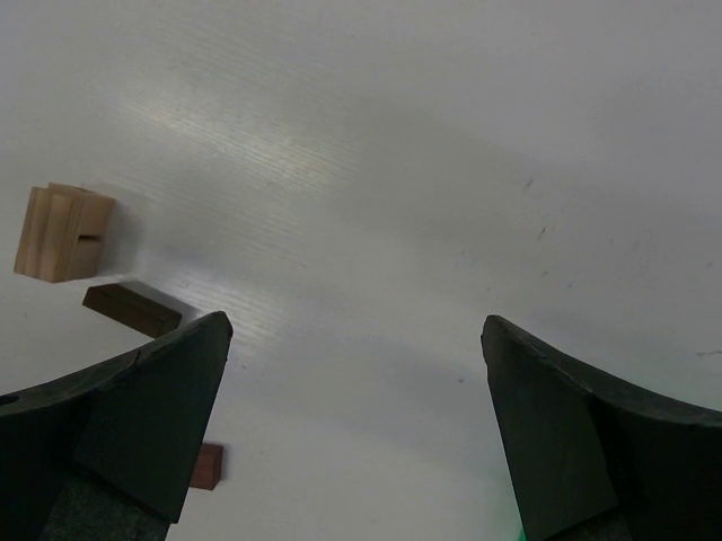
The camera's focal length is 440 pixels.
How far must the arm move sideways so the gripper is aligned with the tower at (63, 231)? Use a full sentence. The left/right displacement of the tower at (63, 231) relative to the tool tip is 19.9 cm to the left.
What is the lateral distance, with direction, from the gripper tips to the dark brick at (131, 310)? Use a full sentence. The sideways correction needed to align the end effector with the dark brick at (131, 310) is 16.2 cm to the left.
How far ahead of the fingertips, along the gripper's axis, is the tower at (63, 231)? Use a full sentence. Ignoring sideways offset, the tower at (63, 231) is ahead of the fingertips along the gripper's pointing direction by 12.1 cm.
